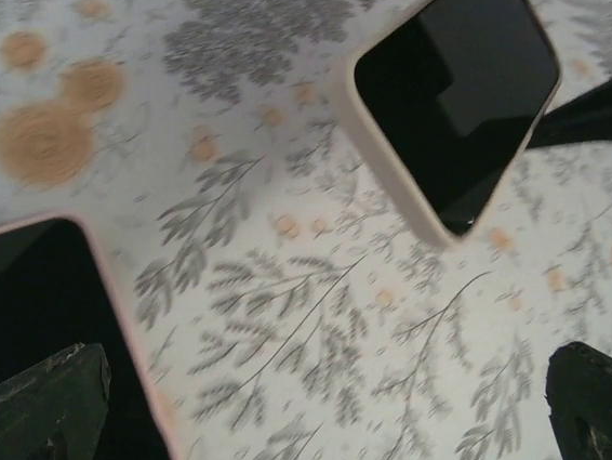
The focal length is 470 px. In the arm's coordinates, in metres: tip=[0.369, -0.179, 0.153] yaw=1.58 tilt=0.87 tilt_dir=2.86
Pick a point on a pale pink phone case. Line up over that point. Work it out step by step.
Pale pink phone case: pixel (160, 406)
Spot straight below the gripper: (231, 382)
Error right in the picture ≈ -0.031 m
Error up in the picture ≈ -0.011 m
Picture right, in the arm's axes = (cos(yaw), sin(yaw)) = (cos(1.58), sin(1.58)) = (-0.009, 1.000)
Picture up, in the arm's axes = (-sin(yaw), cos(yaw)) = (-1.000, -0.009)
Move = error right * picture right + error up * picture up = -0.031 * (-0.009, 1.000) + (-0.011) * (-1.000, -0.009) = (0.011, -0.031) m
Target = tip + move = (0.369, -0.179) + (0.011, -0.031) = (0.380, -0.210) m
Distance to move = sqrt(0.011^2 + (-0.031)^2) = 0.033 m
Lined up before the move (within 0.02 m)? 0.033 >= 0.02, so no
